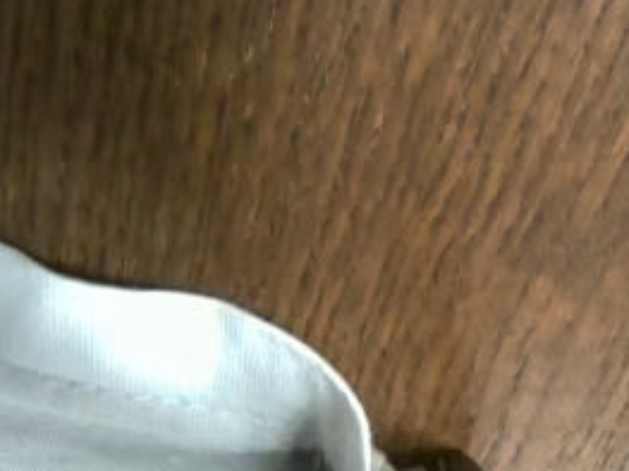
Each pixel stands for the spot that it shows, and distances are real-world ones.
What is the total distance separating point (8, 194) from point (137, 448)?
0.111ft

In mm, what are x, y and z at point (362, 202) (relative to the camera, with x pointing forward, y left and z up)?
(80, -5, 3)

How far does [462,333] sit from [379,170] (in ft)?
0.07

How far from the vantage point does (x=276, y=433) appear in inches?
3.64

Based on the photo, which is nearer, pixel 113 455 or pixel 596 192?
pixel 596 192

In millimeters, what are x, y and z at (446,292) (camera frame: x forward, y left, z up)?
(83, -14, -6)

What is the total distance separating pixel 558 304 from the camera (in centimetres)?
8.2

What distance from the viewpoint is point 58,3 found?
7.5 centimetres

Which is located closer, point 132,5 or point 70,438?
point 132,5

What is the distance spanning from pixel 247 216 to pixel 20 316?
29 mm

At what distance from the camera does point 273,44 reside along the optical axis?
0.07 m

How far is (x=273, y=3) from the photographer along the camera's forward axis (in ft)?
0.24

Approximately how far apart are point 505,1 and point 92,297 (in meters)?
0.05

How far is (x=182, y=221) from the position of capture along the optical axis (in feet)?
0.28

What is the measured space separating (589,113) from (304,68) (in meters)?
0.03

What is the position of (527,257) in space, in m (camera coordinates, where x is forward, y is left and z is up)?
(0.080, -0.022, -0.002)

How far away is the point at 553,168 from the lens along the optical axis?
0.246ft

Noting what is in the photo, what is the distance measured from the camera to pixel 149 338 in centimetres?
8.9

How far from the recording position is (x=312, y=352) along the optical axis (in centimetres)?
8.9
